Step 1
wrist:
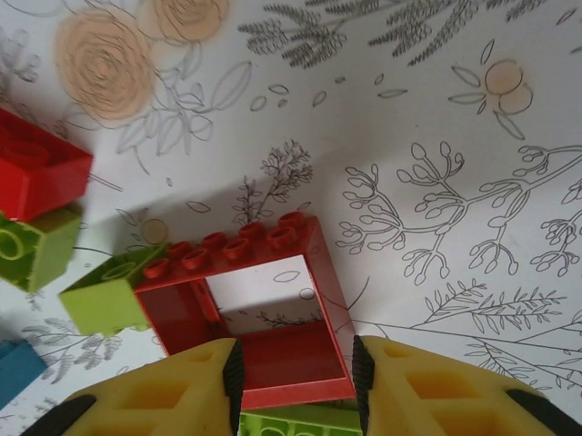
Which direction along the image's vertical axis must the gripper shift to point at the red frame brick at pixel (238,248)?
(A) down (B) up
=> B
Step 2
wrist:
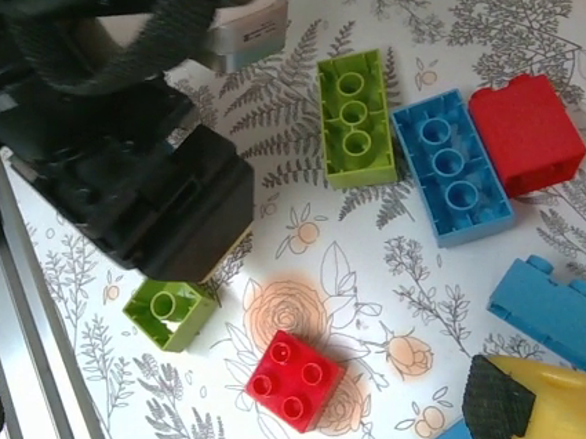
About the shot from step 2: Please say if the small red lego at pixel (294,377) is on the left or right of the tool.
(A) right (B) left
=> A
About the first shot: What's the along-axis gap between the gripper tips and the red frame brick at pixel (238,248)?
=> 3.1 cm
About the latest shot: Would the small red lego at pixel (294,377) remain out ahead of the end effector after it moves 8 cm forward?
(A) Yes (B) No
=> A
